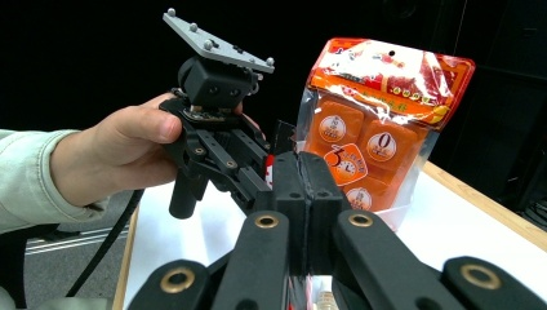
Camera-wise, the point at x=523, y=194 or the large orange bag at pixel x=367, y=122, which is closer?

large orange bag at pixel x=367, y=122

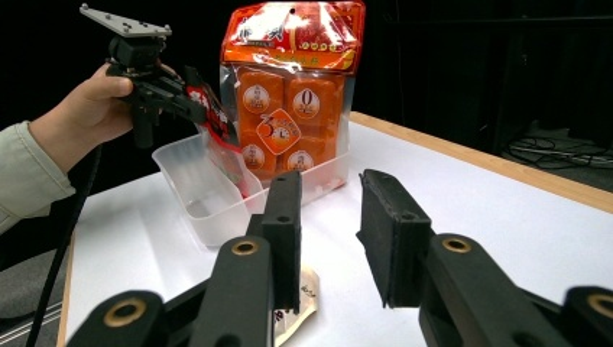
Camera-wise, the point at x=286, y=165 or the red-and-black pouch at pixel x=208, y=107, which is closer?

red-and-black pouch at pixel x=208, y=107

